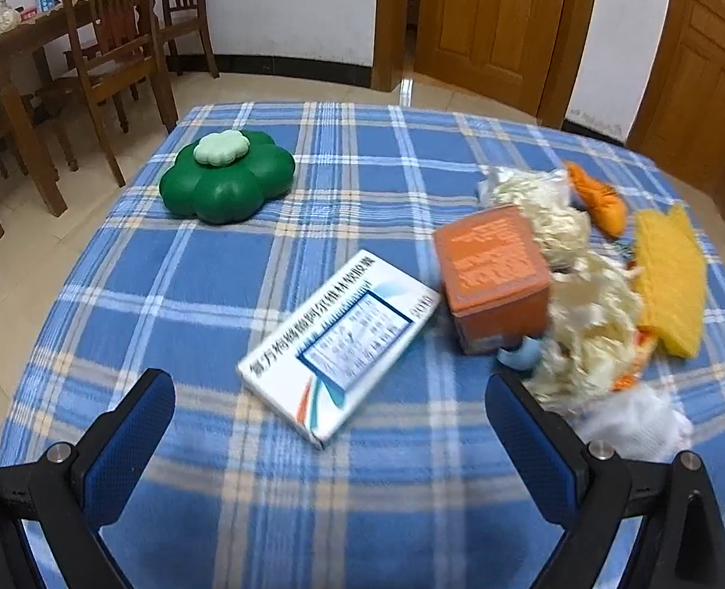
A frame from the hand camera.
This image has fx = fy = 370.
The 3D distance between the orange carton at <493, 283> and the point at <126, 120> comes to 1899 millimetres.
The distance from the camera to the orange carton at <493, 283> is 144 millimetres.
For the table at <276, 530> versus the point at <290, 229>, the deeper object is the point at <290, 229>.
The distance from the camera to the point at <507, 515> is 129 millimetres.
From where the picture was taken, the point at <425, 54> is about 1787 millimetres away.
The flat white-and-teal cardboard box at <340, 343> appears at a camera distance of 156 millimetres.
The camera is separated from the point at <341, 525> by 126 millimetres.
Looking at the point at <156, 426> and the point at <285, 398>, what sits nearer the lens is the point at <156, 426>.
